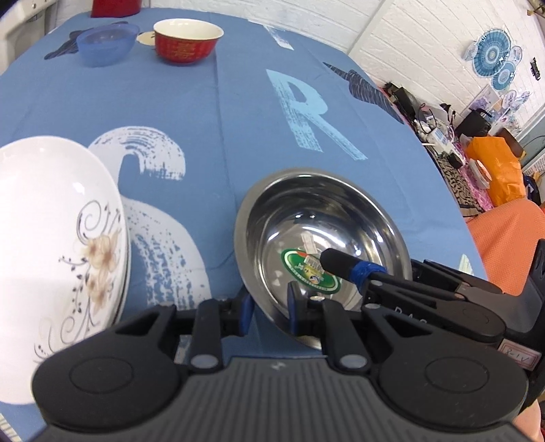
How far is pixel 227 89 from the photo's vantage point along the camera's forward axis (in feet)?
0.989

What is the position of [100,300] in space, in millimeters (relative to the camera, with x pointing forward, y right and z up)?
(110, -100, -41)

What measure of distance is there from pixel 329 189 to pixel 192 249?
0.120 metres

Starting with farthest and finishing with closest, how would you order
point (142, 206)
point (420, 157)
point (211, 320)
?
point (420, 157)
point (142, 206)
point (211, 320)

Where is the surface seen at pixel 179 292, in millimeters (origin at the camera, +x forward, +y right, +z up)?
(162, -71, -46)

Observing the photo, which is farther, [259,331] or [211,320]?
[259,331]

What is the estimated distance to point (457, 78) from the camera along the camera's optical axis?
0.840m

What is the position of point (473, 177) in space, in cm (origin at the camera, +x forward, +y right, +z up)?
(83.3, 81.3, 20.4)

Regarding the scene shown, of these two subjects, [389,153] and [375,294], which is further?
[389,153]

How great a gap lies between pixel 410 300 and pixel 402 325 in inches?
1.76

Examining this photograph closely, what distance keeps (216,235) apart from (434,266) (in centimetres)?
18.5

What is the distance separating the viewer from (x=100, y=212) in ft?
0.441

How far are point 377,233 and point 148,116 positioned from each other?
0.841 feet

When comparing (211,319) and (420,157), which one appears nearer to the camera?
(211,319)

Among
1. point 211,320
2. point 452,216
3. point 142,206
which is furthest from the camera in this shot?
point 452,216

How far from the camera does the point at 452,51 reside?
0.704 metres

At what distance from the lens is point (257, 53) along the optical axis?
409mm

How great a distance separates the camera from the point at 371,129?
1.348ft

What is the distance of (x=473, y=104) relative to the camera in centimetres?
100.1

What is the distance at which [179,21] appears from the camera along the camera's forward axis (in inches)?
11.02

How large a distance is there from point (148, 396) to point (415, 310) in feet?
0.401

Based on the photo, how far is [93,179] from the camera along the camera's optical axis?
0.440 ft

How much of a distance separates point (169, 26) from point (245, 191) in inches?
12.41
